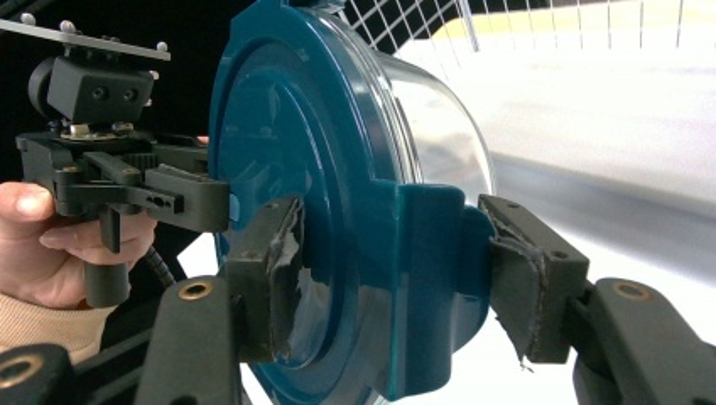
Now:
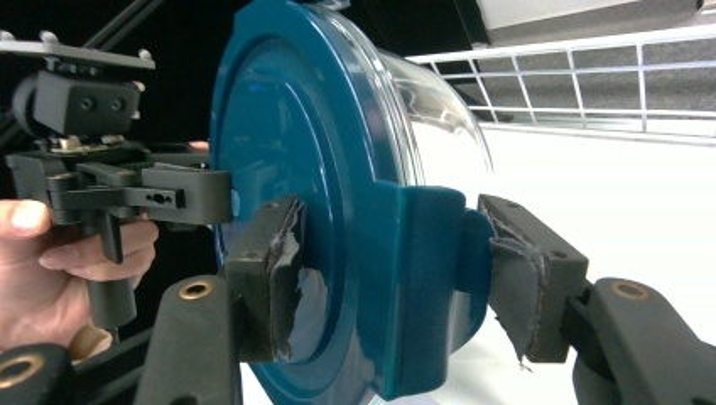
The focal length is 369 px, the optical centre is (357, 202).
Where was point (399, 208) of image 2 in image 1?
moved
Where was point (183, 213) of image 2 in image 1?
moved
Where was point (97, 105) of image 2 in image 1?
moved
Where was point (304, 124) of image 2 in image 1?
moved
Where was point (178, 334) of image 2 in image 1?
on the gripper
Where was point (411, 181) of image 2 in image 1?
moved
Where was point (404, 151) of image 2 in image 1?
moved
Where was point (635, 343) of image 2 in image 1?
on the gripper
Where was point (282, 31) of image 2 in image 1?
moved
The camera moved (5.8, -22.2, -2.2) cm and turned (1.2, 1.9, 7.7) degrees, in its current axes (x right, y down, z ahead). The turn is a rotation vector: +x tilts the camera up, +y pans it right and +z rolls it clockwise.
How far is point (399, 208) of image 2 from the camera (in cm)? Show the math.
Same point in image 1: it moved, so can't triangulate
Depth by eye ≈ 7.0 cm
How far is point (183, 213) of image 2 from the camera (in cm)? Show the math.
Same point in image 1: it moved, so can't triangulate
Depth by eye ≈ 16.8 cm
